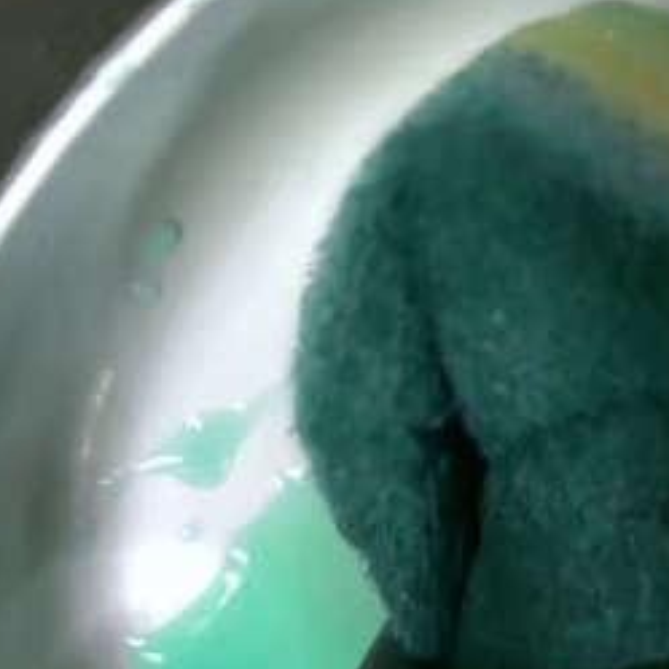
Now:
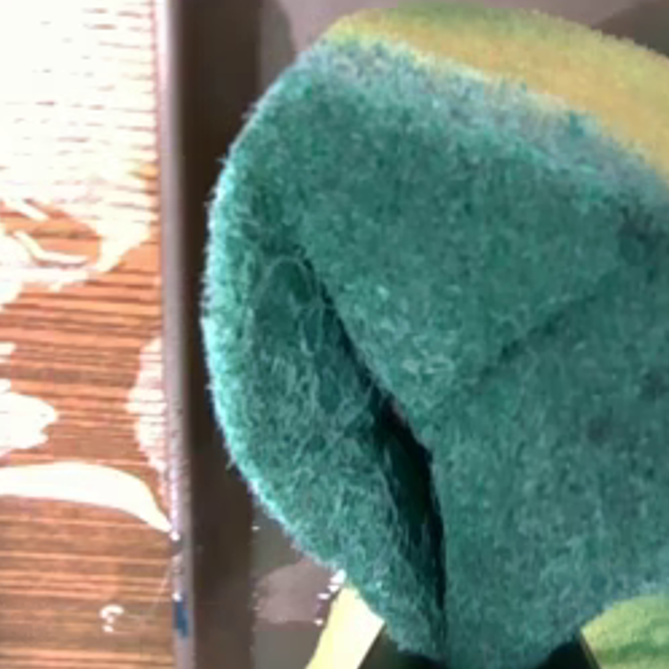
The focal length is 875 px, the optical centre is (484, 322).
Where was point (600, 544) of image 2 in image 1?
moved
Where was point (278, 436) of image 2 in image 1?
moved
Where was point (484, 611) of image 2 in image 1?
moved
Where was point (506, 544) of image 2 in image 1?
moved
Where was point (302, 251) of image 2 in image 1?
moved
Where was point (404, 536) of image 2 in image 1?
moved
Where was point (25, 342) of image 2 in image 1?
out of view
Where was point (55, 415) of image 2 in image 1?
out of view
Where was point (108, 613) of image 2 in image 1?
out of view
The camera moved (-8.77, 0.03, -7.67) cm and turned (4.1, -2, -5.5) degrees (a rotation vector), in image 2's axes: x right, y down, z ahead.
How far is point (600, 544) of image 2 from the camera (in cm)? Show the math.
In image 1: it moved, so can't triangulate
Depth ≈ 7.1 cm
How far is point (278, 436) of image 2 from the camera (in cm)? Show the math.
In image 1: it moved, so can't triangulate
Depth ≈ 7.2 cm
